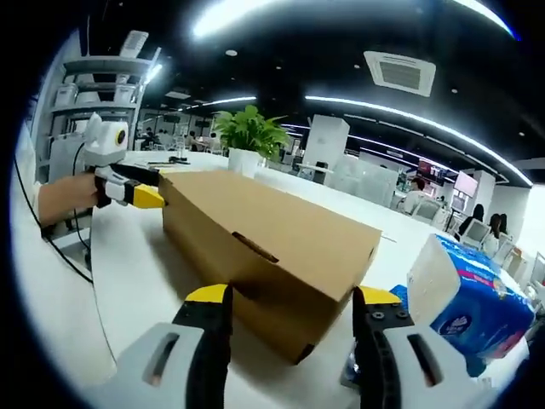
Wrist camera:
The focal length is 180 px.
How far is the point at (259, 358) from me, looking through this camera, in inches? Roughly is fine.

Roughly 4 in.

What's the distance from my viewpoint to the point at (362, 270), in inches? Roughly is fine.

Roughly 4 in.

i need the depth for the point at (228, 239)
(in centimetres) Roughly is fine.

Roughly 11 cm.

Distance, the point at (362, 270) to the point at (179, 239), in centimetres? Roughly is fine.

Roughly 21 cm.

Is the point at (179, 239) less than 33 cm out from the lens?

Yes.

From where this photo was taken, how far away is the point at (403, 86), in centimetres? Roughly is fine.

Roughly 183 cm.

